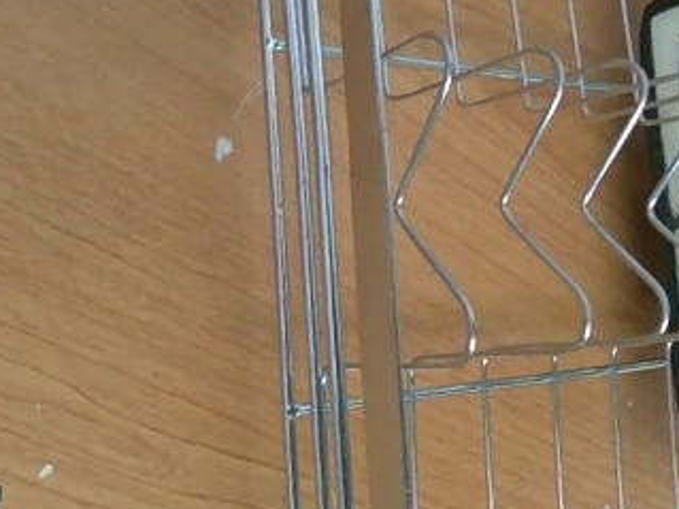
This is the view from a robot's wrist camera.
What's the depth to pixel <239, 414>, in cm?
26.0 centimetres
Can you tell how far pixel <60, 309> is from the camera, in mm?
239 millimetres
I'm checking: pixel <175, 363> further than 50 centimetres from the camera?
no
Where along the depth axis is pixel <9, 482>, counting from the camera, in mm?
228 millimetres
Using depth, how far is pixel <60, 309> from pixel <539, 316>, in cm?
17.7 centimetres
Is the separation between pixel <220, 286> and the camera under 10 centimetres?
no
